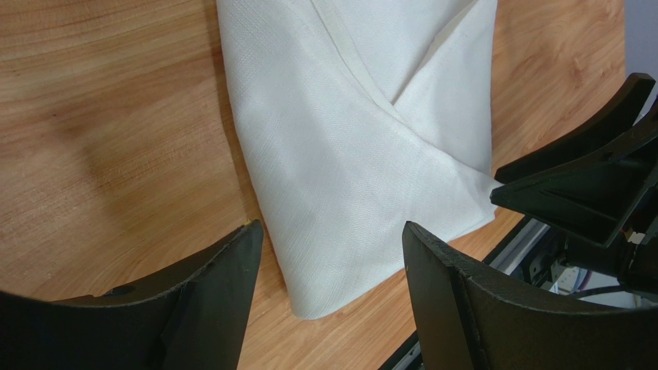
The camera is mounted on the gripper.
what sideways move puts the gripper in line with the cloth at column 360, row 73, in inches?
Right by 0.7 inches
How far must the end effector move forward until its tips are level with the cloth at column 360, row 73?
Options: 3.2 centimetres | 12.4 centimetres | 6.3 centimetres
12.4 centimetres
